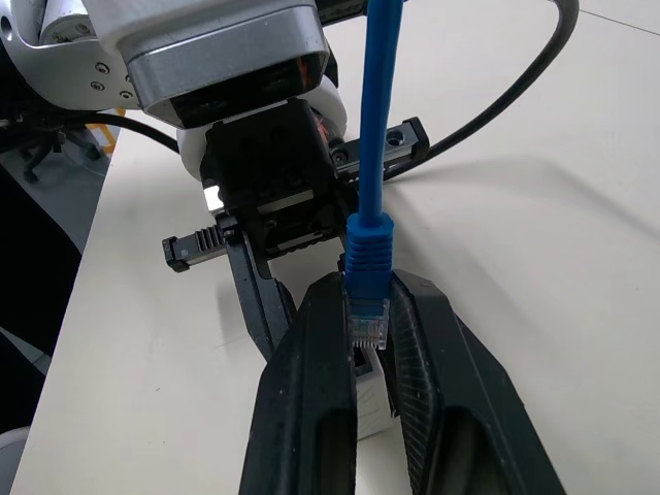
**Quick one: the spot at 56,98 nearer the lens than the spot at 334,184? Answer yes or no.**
No

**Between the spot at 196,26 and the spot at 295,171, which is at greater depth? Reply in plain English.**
Probably the spot at 295,171.

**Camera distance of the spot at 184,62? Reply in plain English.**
Its depth is about 3.3 in.

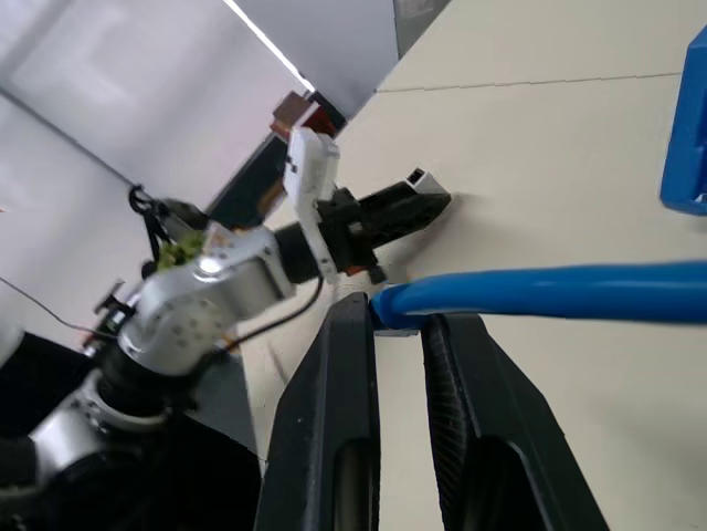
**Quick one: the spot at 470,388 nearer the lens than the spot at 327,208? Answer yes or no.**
Yes

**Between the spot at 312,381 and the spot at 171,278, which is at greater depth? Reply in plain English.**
Probably the spot at 171,278.

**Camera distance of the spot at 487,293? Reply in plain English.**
Its depth is about 2.5 in.

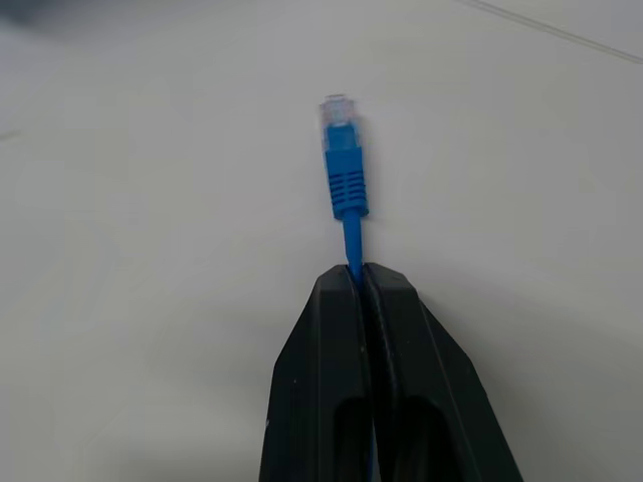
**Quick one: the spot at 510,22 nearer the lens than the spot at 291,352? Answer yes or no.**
No

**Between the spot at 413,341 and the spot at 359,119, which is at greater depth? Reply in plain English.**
Probably the spot at 359,119.

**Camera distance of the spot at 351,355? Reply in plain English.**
Its depth is about 2.5 in.

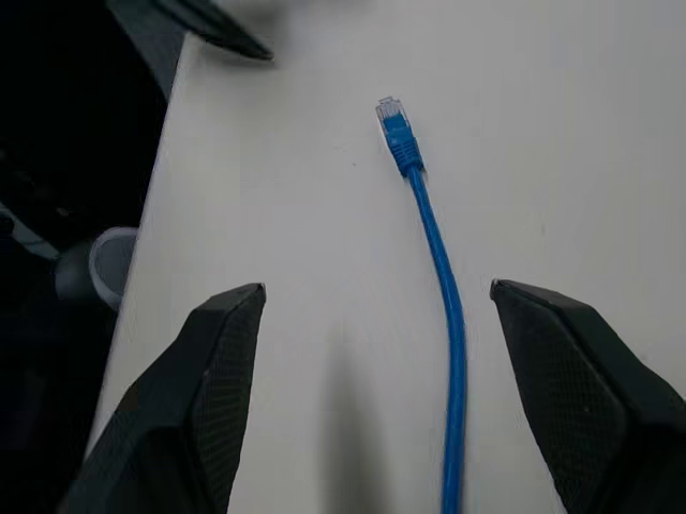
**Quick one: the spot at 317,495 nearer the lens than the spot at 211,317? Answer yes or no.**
No

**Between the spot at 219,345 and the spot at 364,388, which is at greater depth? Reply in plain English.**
Probably the spot at 364,388.

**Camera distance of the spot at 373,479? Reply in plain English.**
Its depth is about 5.2 in.

